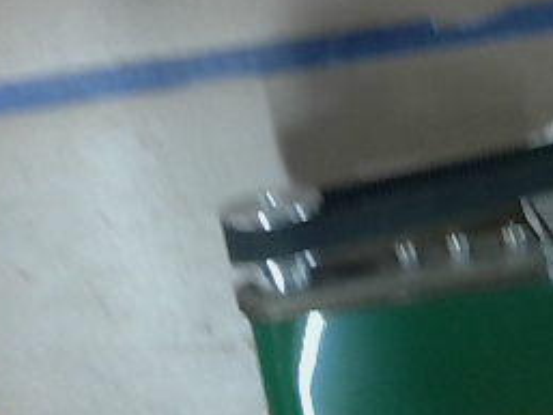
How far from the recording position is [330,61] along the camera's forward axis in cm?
31.1

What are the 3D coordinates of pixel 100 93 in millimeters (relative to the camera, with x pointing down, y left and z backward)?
(-36, 55, -318)

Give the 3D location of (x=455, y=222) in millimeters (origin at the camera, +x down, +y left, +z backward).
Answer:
(4, -48, -268)

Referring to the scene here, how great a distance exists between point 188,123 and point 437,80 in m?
0.080

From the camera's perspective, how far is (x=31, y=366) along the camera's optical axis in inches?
13.65

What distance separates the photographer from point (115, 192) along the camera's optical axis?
1.072 feet

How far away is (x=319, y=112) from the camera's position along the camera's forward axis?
0.315 m

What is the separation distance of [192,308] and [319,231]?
9.5 centimetres

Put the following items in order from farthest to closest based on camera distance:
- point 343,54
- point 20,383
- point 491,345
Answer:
point 20,383
point 343,54
point 491,345

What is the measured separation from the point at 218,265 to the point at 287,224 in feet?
0.268

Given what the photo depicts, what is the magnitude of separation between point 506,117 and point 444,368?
0.306ft

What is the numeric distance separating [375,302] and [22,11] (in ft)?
0.478

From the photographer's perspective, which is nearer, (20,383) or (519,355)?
(519,355)

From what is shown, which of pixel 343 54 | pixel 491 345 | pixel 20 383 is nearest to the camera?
pixel 491 345

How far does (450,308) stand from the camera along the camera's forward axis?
25.3 centimetres

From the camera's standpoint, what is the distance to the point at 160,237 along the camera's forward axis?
12.99 inches

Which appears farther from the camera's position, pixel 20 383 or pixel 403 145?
pixel 20 383

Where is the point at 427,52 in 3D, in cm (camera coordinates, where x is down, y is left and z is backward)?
(-4.8, -4.7, -30.8)

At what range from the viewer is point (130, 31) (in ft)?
1.023

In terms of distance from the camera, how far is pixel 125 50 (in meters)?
0.314

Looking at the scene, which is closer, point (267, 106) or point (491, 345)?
point (491, 345)

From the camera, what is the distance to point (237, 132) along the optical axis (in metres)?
0.318

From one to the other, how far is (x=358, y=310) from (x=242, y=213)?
0.039m
